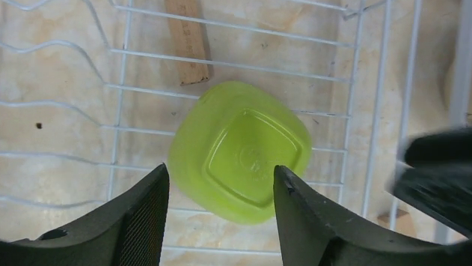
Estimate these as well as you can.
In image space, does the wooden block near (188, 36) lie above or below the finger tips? Above.
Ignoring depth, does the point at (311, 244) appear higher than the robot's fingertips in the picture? No.
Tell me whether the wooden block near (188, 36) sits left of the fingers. Yes.
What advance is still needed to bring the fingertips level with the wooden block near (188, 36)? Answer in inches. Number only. 5.9
